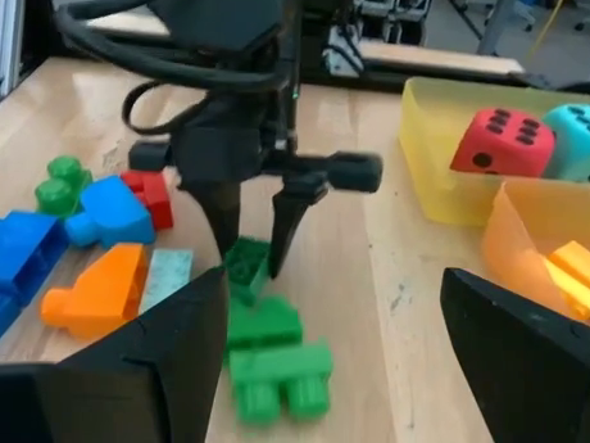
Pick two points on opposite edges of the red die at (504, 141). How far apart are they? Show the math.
Actual size: about 8.0 cm
Opposite edges: (463, 138), (552, 146)
Size in the image = sqrt((552 - 463)^2 + (146 - 138)^2) = 89 px
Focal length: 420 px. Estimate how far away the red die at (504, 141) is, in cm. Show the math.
Depth = focal length * actual size / size in the image = 420 * 8.0 / 89 = 37.8 cm
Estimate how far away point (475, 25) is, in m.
3.271
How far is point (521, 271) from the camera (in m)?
0.319
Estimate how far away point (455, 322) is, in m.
0.098
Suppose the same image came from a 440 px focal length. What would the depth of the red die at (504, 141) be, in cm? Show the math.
Depth = focal length * actual size / size in the image = 440 * 8.0 / 89 = 39.6 cm
